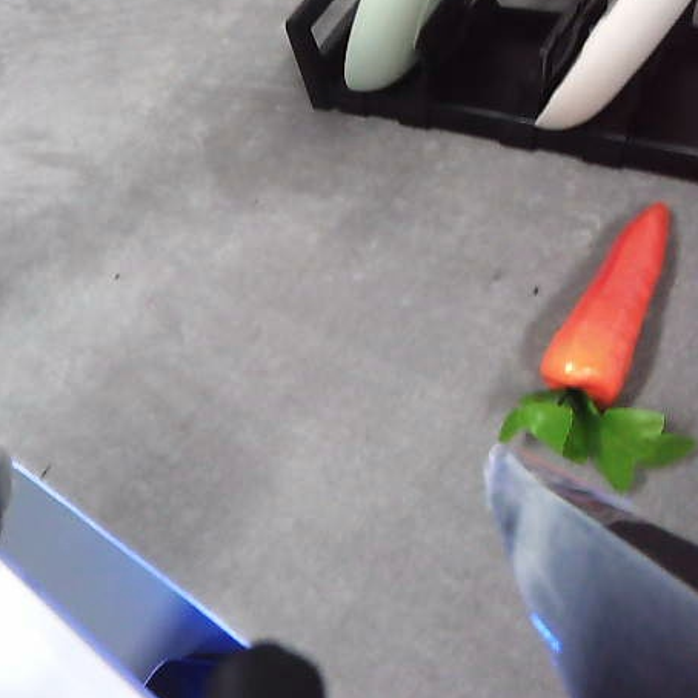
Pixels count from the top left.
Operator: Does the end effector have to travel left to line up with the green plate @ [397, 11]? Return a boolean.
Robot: false
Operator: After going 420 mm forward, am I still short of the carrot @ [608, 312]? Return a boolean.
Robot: false
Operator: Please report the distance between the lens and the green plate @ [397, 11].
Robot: 405 mm
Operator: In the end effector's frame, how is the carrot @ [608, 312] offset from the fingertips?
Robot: right 180 mm, down 47 mm and forward 217 mm
